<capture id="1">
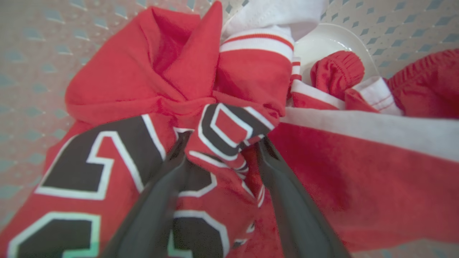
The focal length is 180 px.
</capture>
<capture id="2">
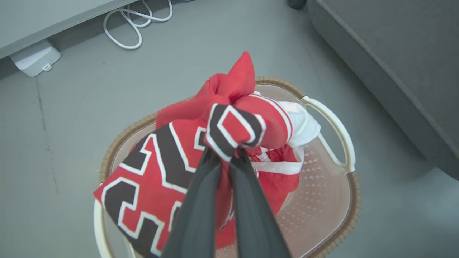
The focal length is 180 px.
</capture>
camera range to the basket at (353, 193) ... 8 inches
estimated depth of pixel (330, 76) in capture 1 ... 5 inches
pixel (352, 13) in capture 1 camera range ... 5 inches
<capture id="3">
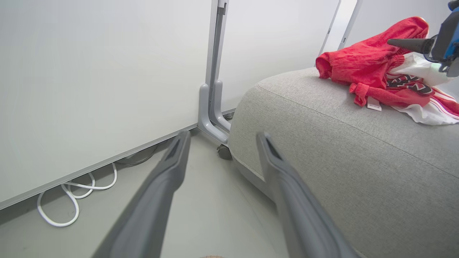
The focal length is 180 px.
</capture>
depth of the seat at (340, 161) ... 12 inches
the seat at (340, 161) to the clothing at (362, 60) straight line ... 8 inches
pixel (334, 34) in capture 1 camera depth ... 6 inches
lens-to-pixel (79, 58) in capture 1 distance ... 4 inches
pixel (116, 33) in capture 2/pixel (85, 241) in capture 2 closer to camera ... pixel (85, 241) in capture 2
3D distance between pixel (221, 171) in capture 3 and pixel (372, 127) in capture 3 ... 18 inches
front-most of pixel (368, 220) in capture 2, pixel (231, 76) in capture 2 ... pixel (231, 76) in capture 2
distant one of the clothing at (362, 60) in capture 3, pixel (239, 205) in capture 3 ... pixel (239, 205) in capture 3
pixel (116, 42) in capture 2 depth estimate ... 17 inches
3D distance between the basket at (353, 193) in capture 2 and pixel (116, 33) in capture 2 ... 24 inches
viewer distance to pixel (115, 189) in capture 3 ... 20 inches
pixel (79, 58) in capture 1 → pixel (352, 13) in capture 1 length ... 7 inches
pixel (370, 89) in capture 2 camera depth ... 15 inches
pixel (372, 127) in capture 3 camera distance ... 11 inches
